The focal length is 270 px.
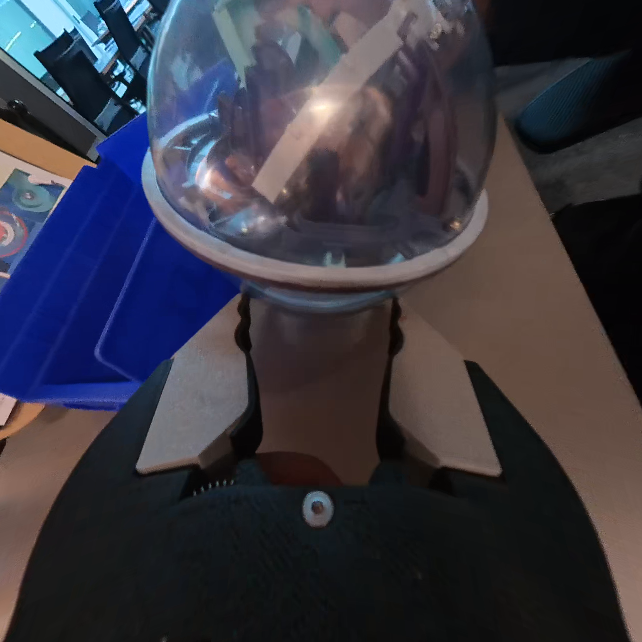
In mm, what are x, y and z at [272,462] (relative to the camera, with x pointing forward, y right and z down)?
(172, -31, 90)

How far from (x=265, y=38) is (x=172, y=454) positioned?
4.23 inches

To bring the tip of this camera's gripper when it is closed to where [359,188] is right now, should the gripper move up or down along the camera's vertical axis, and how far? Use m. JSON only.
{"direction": "up", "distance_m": 0.022}

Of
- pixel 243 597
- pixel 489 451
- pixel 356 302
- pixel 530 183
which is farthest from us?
pixel 530 183

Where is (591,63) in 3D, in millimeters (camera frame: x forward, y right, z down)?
(263, 264, -252)

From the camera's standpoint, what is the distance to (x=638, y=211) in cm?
27.5

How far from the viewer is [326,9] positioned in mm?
68

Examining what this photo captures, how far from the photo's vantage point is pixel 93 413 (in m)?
0.280

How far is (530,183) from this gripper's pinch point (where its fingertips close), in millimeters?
157

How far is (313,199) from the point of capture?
75 millimetres

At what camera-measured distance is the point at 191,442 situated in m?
0.065

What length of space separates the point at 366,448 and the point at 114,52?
4.101 metres

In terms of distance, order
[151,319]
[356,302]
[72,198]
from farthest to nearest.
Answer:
[72,198] → [151,319] → [356,302]

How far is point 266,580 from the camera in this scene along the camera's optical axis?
4.2cm

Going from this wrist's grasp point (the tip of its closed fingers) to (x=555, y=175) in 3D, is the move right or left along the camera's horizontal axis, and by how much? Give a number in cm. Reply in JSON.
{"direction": "right", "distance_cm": 83.2}

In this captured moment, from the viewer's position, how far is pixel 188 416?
0.234ft

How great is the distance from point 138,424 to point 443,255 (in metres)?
0.098

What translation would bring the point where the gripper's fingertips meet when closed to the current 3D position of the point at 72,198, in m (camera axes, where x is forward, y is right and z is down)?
(0.143, -0.272, -0.120)

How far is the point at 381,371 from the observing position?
0.548 feet

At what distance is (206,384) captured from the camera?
0.264 feet

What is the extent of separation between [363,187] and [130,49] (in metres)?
4.125

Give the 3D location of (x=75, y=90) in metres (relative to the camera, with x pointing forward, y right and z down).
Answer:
(1.916, -1.747, -1.640)

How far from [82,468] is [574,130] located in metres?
0.404

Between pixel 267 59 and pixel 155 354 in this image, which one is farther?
pixel 155 354

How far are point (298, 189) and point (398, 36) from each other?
0.045m

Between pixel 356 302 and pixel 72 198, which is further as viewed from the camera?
pixel 72 198

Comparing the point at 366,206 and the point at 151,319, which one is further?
the point at 151,319
